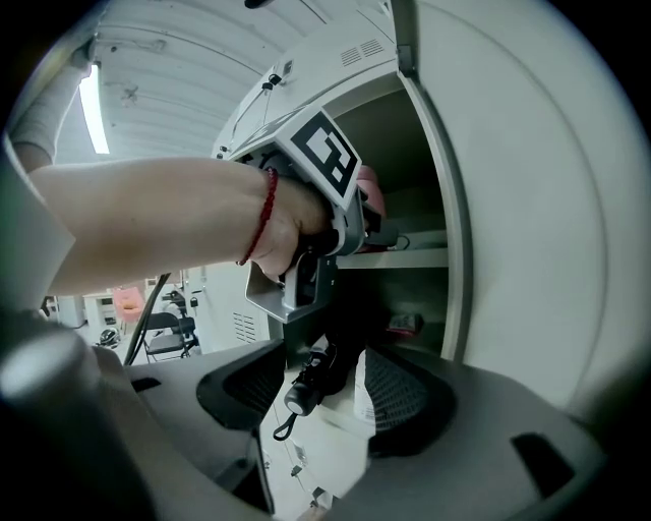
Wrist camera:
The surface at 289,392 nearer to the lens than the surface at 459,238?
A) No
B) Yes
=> A) No
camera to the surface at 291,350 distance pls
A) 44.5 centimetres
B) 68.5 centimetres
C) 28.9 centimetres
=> C) 28.9 centimetres
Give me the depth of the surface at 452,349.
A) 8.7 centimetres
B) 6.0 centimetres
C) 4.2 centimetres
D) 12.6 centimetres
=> A) 8.7 centimetres
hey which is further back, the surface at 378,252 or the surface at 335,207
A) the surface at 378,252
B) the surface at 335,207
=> A) the surface at 378,252
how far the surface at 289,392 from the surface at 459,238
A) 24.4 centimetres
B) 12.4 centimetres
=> A) 24.4 centimetres
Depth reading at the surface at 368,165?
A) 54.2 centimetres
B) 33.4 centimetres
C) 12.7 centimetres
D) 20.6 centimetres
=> B) 33.4 centimetres
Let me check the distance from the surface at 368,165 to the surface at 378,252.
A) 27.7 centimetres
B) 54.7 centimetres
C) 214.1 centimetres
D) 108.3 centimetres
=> A) 27.7 centimetres
